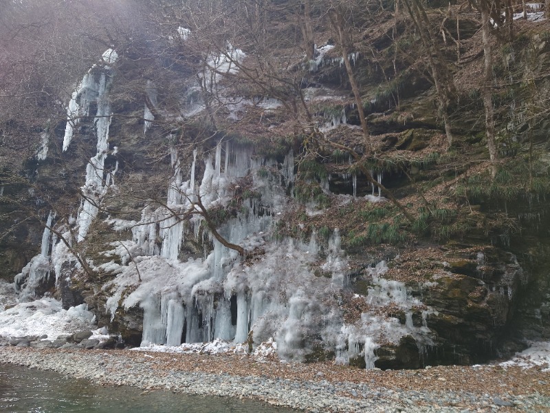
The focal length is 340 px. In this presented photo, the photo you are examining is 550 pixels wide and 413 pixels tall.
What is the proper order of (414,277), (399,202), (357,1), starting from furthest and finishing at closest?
1. (357,1)
2. (399,202)
3. (414,277)

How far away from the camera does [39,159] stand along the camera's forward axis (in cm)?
1612

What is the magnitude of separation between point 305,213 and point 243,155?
3697 mm

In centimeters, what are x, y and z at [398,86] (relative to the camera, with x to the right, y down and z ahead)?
(413, -402, 1155)

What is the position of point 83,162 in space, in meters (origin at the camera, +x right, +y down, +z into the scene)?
(-8.73, -1.99, 15.73)

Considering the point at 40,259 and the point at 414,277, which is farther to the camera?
the point at 40,259

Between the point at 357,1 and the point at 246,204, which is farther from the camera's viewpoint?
the point at 357,1

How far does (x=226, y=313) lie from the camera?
9664 mm

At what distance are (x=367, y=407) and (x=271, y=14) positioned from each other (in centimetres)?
1756

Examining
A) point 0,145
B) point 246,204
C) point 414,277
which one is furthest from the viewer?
point 0,145

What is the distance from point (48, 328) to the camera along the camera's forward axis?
36.2 feet

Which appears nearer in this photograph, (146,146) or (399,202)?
(399,202)

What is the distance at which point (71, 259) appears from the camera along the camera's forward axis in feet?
43.6

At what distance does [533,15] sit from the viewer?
1002 cm

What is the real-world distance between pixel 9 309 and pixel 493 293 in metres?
15.1

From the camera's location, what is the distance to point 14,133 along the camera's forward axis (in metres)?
16.9

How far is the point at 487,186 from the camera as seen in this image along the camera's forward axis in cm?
784

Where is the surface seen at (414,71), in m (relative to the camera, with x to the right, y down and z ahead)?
(4.63, -4.49, 11.47)

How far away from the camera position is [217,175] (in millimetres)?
12766

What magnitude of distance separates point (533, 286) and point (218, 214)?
28.3 feet

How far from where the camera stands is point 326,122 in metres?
12.7

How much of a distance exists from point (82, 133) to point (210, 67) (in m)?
8.78

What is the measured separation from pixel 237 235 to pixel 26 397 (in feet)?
22.1
